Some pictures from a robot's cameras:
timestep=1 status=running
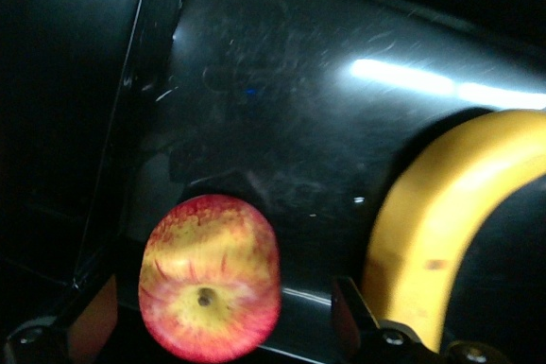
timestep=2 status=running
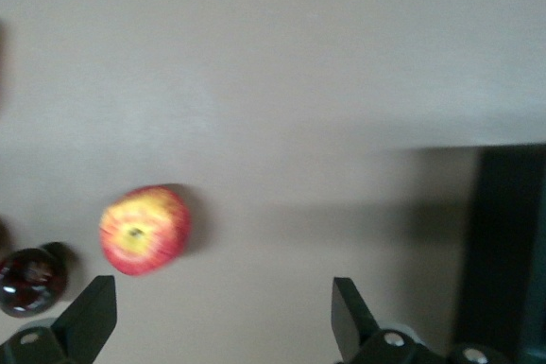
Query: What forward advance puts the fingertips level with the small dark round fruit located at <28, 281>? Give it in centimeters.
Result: 14.2 cm
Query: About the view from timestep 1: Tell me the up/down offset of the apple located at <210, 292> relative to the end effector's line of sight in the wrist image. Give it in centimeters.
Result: up: 0.6 cm
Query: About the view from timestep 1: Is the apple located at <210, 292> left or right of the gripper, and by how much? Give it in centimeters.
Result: left: 0.5 cm
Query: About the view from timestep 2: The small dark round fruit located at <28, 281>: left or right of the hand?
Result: left
